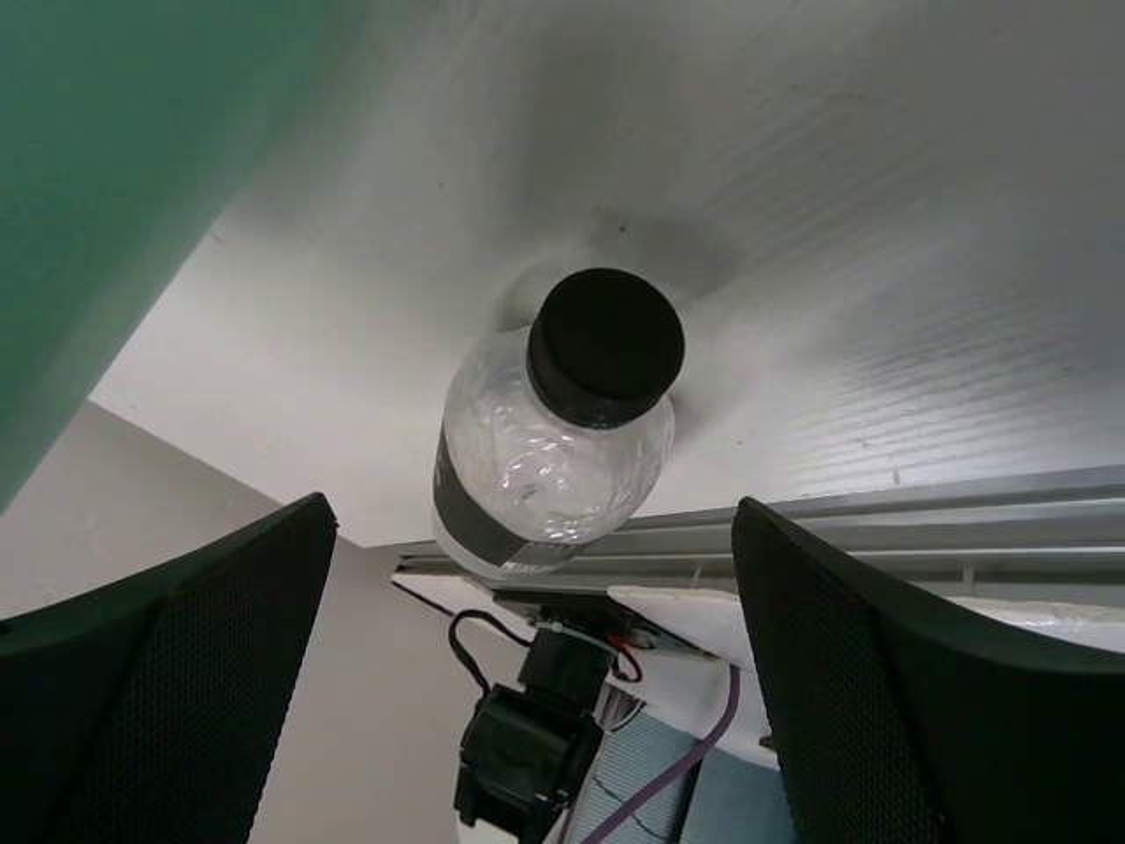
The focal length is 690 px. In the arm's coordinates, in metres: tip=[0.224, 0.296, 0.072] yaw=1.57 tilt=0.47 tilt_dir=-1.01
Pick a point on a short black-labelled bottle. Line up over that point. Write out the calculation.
Short black-labelled bottle: at (556, 422)
Where the gripper would land: (568, 435)
Error right in the picture: about -0.003 m
Error up in the picture: about 0.001 m
Picture right, in the arm's axes = (cos(yaw), sin(yaw)) = (cos(1.57), sin(1.57)) = (0.001, 1.000)
Picture up, in the arm's axes = (-sin(yaw), cos(yaw)) = (-1.000, 0.001)
Move = error right * picture right + error up * picture up = -0.003 * (0.001, 1.000) + 0.001 * (-1.000, 0.001) = (-0.001, -0.003) m
Target = tip + move = (0.224, 0.296) + (-0.001, -0.003) = (0.223, 0.293) m
Length of the move = sqrt((-0.001)^2 + (-0.003)^2) = 0.003 m
Lined up before the move (within 0.02 m)? 0.003 < 0.02, so yes
